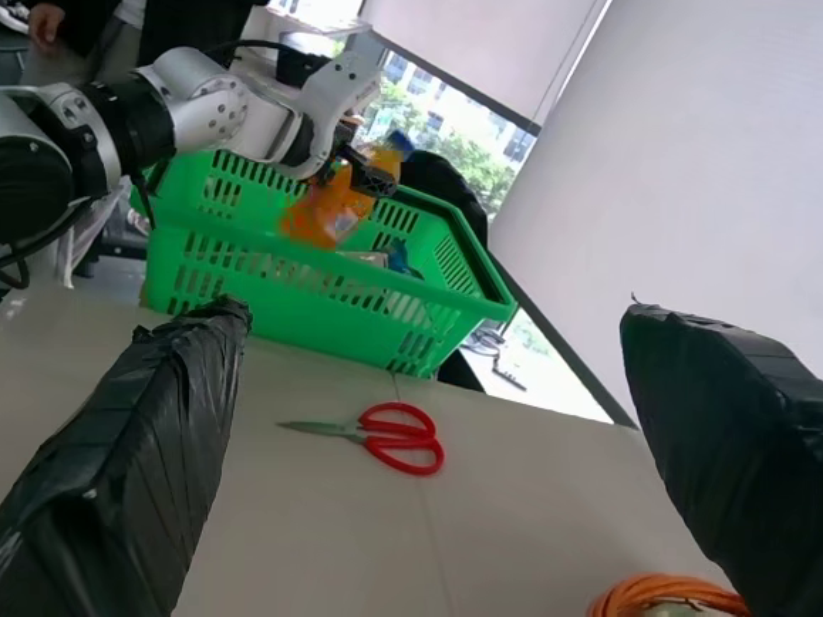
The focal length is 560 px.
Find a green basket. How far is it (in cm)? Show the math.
Location: (329, 303)
Opposite edges: (155, 216), (513, 309)
Size in the image = √((513 - 155)² + (309 - 216)²) = 370 px
True size ≈ 35.8 cm
Depth = focal length · true size / size in the image = 560 · 35.8 / 370 = 54.2 cm
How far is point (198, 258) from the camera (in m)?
0.51
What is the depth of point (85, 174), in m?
0.32
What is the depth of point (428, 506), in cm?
47.4
